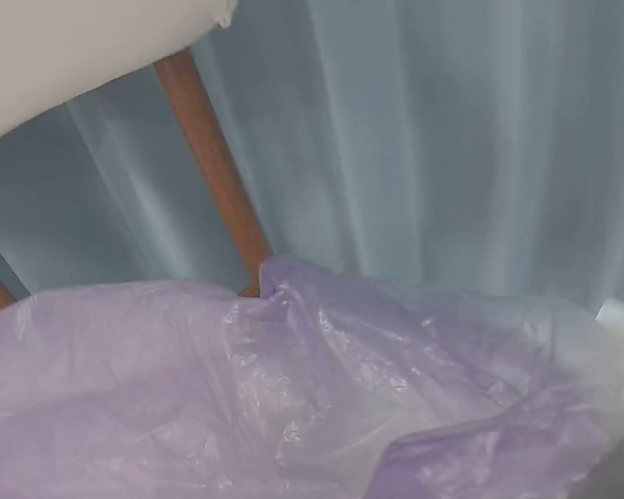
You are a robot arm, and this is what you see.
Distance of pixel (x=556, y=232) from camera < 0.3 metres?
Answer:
no
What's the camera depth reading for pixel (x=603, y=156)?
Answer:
0.410 metres
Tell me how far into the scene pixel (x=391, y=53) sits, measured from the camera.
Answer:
0.365 metres
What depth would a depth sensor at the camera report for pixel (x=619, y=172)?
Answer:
0.401 metres
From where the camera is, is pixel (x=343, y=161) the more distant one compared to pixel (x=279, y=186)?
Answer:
no
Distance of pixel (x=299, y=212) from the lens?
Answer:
0.452 metres
